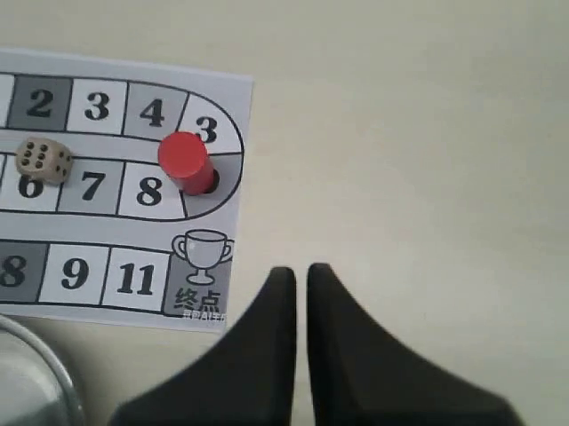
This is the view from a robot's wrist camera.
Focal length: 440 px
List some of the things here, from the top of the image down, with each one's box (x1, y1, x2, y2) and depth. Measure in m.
- red cylinder: [157, 132, 214, 195], 0.304 m
- wooden dice: [15, 137, 73, 185], 0.323 m
- round metal bowl: [0, 315, 84, 426], 0.320 m

